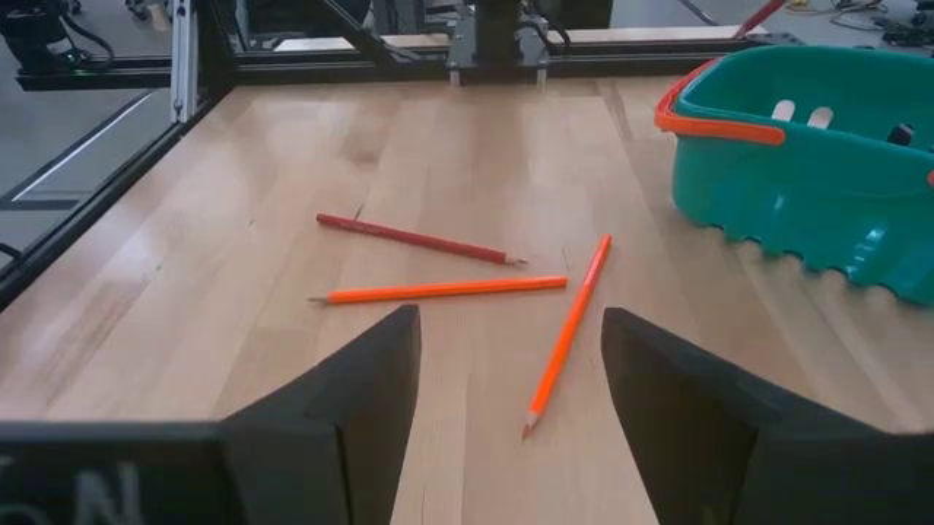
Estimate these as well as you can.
**Question:** The orange pencil at pixel (562, 347) relative to the end effector axis, up/down, as seen from the wrist camera? Answer in cm. No need to be exact.
**Answer:** 9 cm down.

**Question:** How far does the orange pencil at pixel (562, 347) lie from the point of view of this shot? Answer in cm. No need to be exact.
**Answer:** 28 cm.

**Question:** How far does the arm still need to advance before the fingertips are even with the red pencil at pixel (442, 245)? Answer in cm. No need to be exact.
**Answer:** 24 cm.

**Question:** Does reaching the orange pencil at pixel (562, 347) mean moving the hand left or right?
**Answer:** Right.

**Question:** quick check: the basket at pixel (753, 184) left or right of the tool tip
**Answer:** Right.

**Question:** How far past the fingertips, in the pointing direction, is the basket? Answer in cm. No need to be exact.
**Answer:** 21 cm.

**Question:** Lateral offset, tool tip to the red pencil at pixel (442, 245)? Answer in cm. No need to be exact.
**Answer:** 3 cm to the left.

